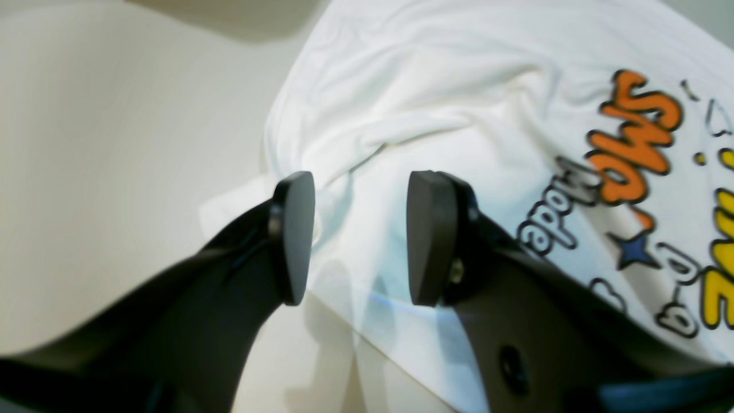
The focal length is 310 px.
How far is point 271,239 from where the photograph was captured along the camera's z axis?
0.281ft

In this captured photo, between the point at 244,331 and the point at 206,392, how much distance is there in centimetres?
1.6

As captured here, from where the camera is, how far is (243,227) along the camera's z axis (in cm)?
8.8

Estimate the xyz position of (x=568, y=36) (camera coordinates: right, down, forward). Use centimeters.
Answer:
(17.0, -15.1, 26.9)

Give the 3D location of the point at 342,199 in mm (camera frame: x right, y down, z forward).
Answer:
(-21, -7, 217)

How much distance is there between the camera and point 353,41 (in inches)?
10.20

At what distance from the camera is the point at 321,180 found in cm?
21.6

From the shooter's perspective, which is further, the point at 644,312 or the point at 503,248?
the point at 644,312

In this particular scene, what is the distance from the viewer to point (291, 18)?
0.269 m

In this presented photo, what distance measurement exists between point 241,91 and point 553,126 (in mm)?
241

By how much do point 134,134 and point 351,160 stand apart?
6.41 inches

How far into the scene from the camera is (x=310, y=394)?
0.188m

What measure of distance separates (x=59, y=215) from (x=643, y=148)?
0.423m

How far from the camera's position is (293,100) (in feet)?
0.782

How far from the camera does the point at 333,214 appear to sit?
0.213 m

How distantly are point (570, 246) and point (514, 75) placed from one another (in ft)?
0.439

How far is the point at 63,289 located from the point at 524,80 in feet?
1.153

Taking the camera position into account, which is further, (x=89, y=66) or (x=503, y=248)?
(x=89, y=66)

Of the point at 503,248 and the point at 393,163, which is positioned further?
the point at 393,163

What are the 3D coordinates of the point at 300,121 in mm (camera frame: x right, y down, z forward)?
(-54, -66, 231)

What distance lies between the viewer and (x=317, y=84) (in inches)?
9.57
